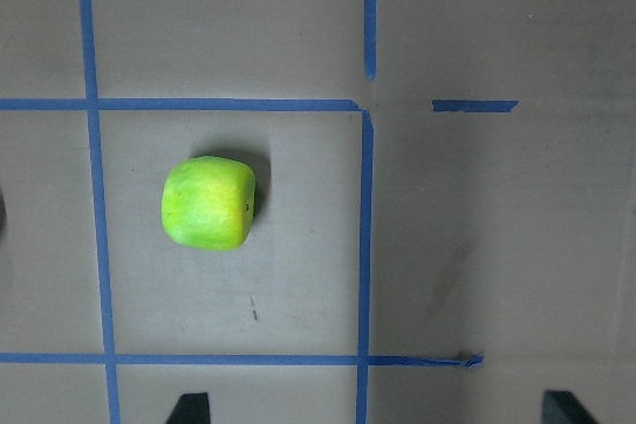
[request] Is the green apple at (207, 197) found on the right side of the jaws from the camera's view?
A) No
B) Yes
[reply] A) No
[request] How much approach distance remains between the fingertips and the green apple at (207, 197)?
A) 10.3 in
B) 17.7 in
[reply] A) 10.3 in
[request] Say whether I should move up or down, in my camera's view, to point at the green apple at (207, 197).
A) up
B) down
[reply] A) up
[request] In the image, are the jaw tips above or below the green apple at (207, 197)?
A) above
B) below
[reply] B) below
